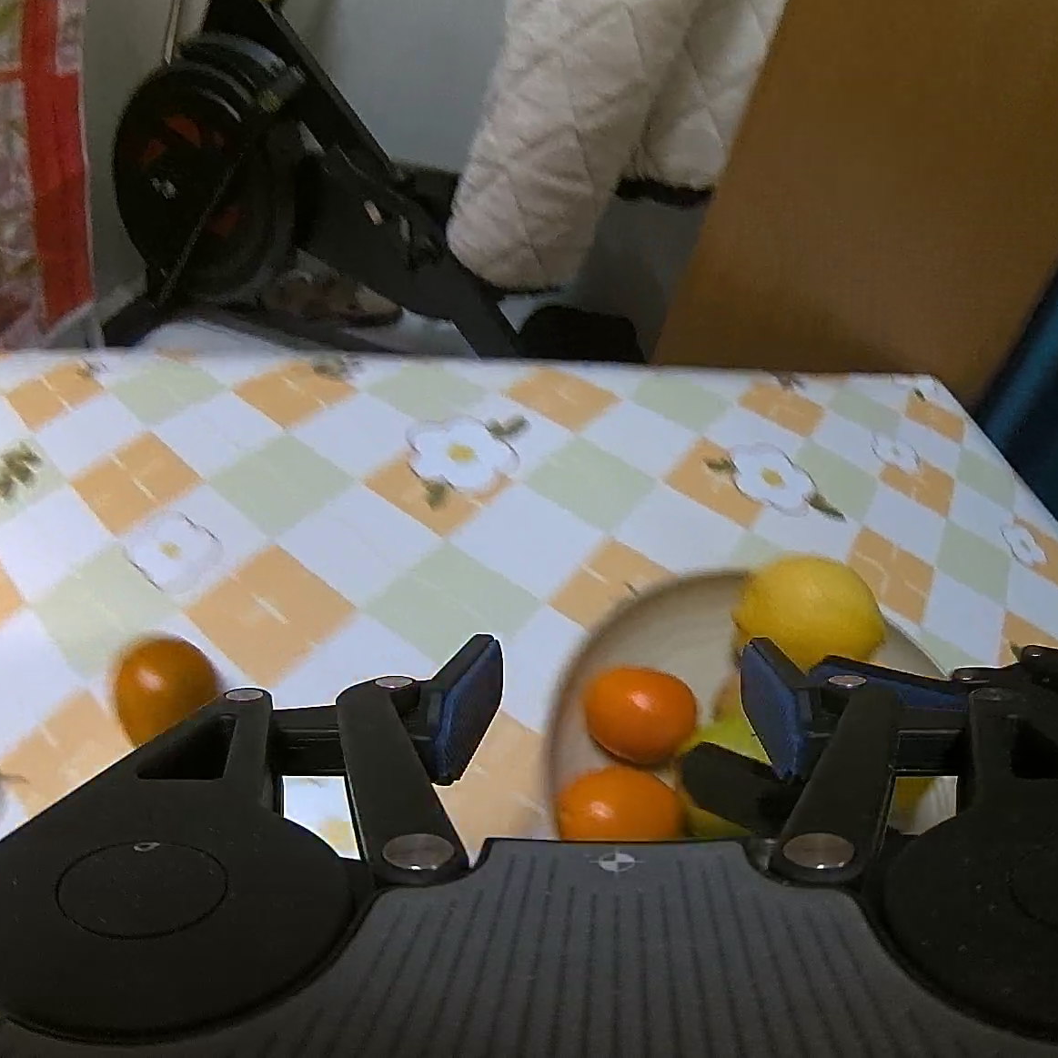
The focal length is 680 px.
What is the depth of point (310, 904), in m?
0.047
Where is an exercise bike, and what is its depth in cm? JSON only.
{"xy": [242, 156], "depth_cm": 85.2}
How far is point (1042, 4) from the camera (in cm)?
35.3
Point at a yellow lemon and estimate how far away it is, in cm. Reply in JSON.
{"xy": [813, 608], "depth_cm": 25.3}
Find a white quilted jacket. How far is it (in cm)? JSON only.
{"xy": [646, 0], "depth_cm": 52.7}
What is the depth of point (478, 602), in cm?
28.1
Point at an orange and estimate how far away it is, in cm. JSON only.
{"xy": [641, 715], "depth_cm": 22.6}
